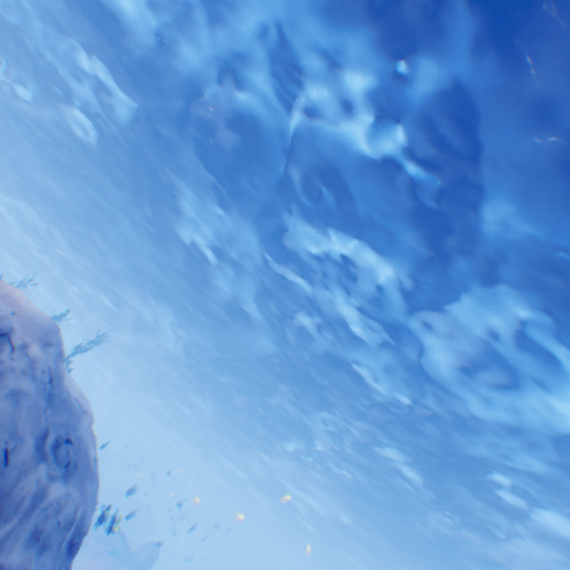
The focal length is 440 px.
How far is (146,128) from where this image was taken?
1431 cm

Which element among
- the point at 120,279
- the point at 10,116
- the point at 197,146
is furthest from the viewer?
the point at 120,279

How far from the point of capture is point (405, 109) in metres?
8.72

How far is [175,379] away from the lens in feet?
108

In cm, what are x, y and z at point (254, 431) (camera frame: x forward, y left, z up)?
(2972, 202, -994)

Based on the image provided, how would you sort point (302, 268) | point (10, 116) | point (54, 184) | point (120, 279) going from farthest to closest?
point (120, 279)
point (54, 184)
point (10, 116)
point (302, 268)

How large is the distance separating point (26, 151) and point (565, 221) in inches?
886

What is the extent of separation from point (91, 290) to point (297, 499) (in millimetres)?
22522

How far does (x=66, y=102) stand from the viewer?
53.0 ft

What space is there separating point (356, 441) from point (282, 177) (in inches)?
553

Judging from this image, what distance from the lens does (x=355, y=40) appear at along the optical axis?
8428 mm

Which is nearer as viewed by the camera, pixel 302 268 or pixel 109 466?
pixel 302 268

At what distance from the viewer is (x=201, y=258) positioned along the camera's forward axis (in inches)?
707

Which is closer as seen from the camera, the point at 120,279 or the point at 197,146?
the point at 197,146

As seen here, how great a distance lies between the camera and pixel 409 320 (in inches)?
505

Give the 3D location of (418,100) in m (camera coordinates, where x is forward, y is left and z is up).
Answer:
(8.46, -2.58, 3.56)

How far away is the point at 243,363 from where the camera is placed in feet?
74.5

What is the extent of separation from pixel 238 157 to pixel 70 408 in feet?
27.2

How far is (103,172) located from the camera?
59.1 ft

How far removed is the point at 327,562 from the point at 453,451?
1454 inches

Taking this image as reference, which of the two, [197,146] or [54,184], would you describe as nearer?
[197,146]

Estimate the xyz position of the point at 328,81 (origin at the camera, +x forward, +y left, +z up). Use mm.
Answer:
(9327, -940, 4314)

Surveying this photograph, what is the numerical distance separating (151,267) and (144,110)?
30.4 ft
